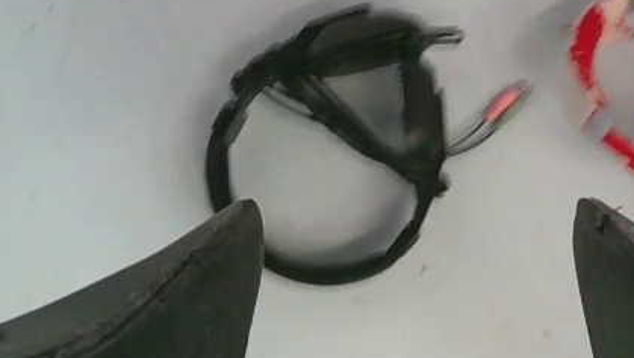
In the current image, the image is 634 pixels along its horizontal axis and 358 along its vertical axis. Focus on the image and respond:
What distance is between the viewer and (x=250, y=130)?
0.48m

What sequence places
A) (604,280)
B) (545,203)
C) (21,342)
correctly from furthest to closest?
(545,203), (604,280), (21,342)

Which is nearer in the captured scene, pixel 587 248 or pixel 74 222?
pixel 587 248

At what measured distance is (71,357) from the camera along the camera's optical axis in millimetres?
75

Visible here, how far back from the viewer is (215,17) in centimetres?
50.5

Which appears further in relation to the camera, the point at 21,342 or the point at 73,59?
the point at 73,59

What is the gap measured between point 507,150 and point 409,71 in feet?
0.36

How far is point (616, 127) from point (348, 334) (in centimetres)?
25.1

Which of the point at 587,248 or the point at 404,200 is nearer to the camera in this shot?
the point at 587,248

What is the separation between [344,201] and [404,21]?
0.442 feet

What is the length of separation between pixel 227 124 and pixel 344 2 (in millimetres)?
138

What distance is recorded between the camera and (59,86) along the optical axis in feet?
1.64

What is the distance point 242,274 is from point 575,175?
0.39 meters

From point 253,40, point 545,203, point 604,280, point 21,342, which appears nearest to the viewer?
point 21,342

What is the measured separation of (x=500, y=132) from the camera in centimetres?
47.3

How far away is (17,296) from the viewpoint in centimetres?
47.3

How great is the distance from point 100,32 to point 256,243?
406 millimetres

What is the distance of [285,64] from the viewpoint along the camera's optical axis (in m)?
0.45

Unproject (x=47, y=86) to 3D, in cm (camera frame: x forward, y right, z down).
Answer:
(50.2, -19.1, -6.8)

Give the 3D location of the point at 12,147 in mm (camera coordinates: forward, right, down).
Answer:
(494, -210, -24)

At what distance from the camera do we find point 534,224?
45.8 cm

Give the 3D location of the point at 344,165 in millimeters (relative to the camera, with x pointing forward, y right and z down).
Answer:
(476, 21, -10)

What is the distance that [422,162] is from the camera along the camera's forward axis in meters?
0.41
